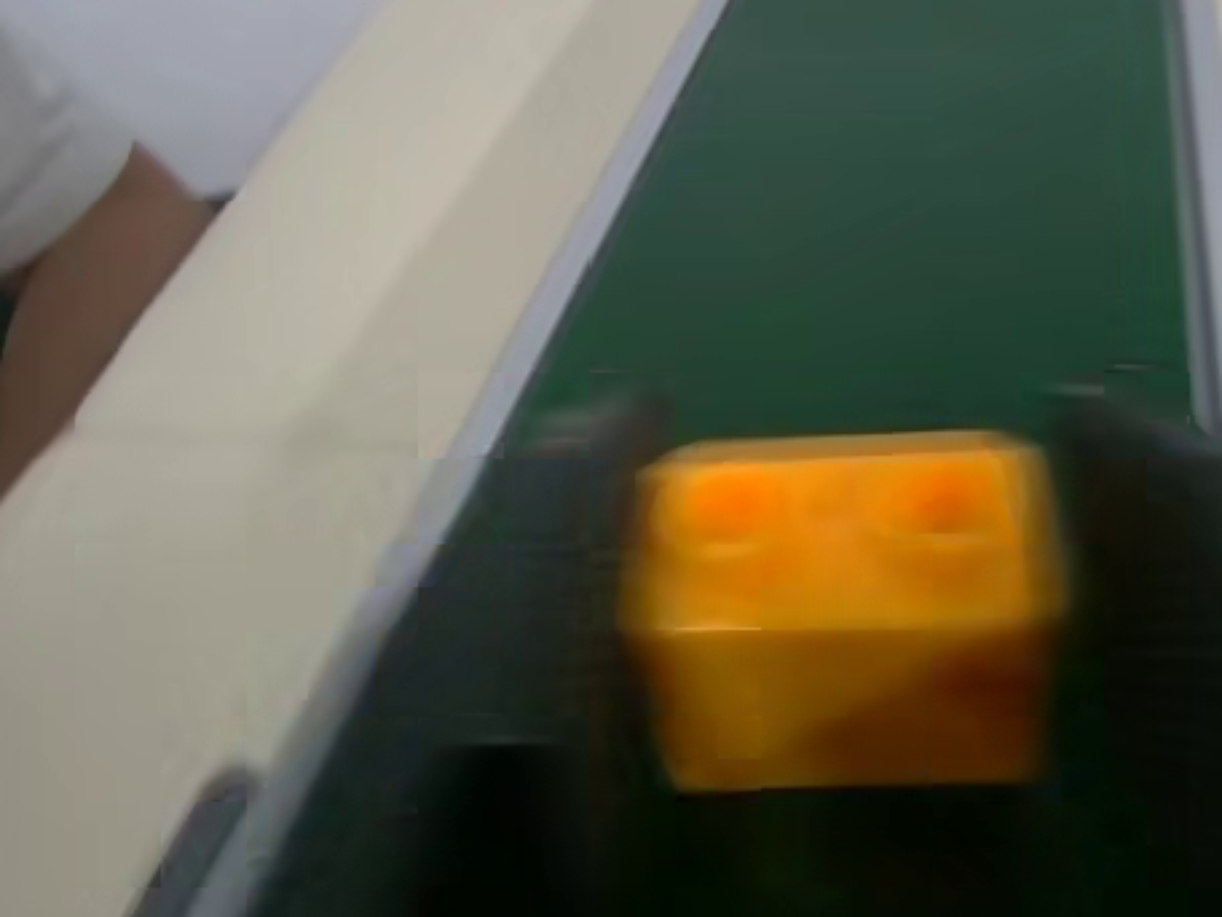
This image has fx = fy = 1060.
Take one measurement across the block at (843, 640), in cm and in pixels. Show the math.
Real span ≈ 3.1 cm
Edges: (838, 437), (848, 786)
Apparent span = √((848 - 838)² + (786 - 437)²) = 349 px
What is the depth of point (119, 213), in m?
0.510
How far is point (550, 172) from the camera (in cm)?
29.3
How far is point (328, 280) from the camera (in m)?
0.265
